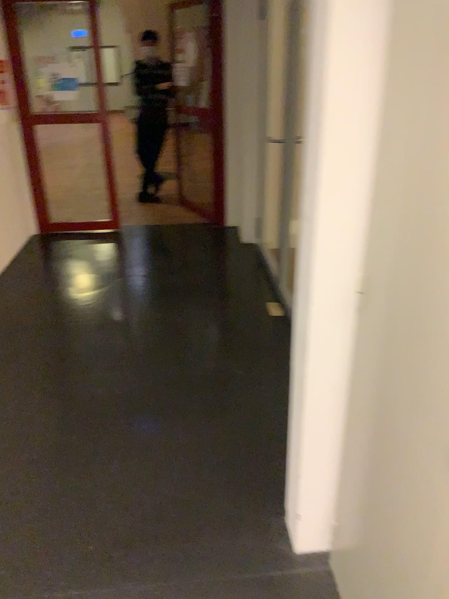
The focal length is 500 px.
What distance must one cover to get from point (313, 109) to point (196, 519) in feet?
4.58

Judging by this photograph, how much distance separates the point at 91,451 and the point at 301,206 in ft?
4.76

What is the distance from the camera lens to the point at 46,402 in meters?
2.41

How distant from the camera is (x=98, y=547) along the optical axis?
1.65 meters

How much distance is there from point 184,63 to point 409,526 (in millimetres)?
4454

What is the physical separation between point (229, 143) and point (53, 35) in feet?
5.79

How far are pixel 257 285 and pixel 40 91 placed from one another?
2.65 m

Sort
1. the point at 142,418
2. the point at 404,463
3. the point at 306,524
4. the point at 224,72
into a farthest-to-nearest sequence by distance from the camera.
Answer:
the point at 224,72, the point at 142,418, the point at 306,524, the point at 404,463

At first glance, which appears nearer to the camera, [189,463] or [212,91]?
[189,463]

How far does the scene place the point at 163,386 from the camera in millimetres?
2545

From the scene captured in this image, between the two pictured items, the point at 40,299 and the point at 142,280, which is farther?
the point at 142,280

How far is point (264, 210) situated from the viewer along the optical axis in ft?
14.5

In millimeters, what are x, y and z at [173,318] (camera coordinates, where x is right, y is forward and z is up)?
(-330, 3252, -165)

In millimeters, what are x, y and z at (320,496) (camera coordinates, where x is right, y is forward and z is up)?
(288, 1478, -603)

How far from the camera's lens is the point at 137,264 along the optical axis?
13.6 ft

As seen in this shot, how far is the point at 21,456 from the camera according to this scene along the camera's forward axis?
205 cm

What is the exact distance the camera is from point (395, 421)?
0.99 m

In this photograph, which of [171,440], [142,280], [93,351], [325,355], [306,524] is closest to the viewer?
[325,355]

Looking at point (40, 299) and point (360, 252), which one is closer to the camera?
point (360, 252)

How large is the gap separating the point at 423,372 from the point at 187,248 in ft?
12.1

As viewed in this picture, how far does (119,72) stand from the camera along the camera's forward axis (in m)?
4.40

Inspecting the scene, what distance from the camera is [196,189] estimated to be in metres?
4.99

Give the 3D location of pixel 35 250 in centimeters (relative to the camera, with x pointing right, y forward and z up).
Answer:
(-170, 447, 38)
